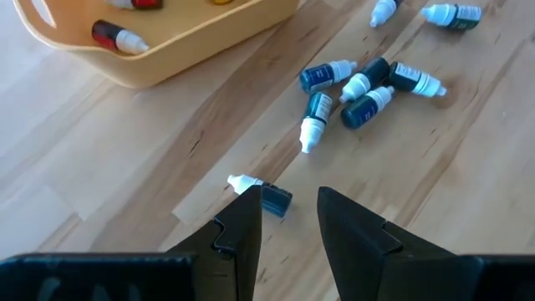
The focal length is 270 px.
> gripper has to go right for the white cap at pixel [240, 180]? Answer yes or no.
No.
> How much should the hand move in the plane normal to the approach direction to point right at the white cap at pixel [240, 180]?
3.2 cm left / 3.2 cm down.
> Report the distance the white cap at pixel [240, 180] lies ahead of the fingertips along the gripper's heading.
~8.5 cm.
